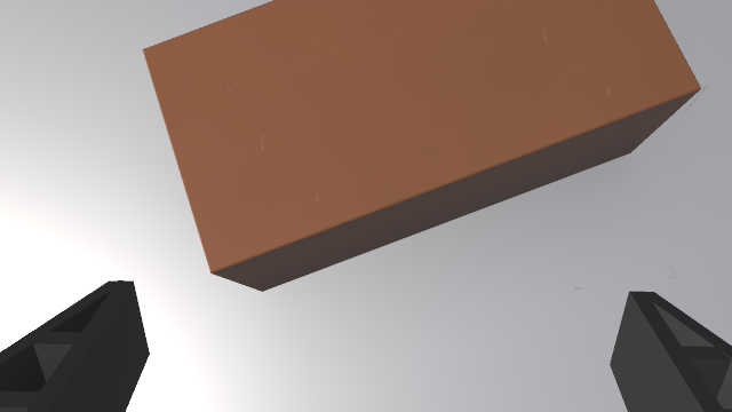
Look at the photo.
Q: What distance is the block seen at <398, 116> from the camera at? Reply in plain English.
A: 15.8 cm from the camera.
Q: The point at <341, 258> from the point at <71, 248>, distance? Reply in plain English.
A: It's about 9.3 cm.
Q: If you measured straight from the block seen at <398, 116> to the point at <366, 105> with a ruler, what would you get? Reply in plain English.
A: About 0.9 cm.
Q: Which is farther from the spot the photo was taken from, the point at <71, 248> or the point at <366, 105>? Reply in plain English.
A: My answer is the point at <71, 248>.
